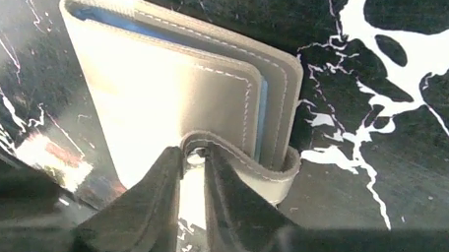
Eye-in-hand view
<question>Is the fingertip distance to the card holder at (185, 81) shorter than 4.2 cm? True or false?</question>
<answer>true</answer>
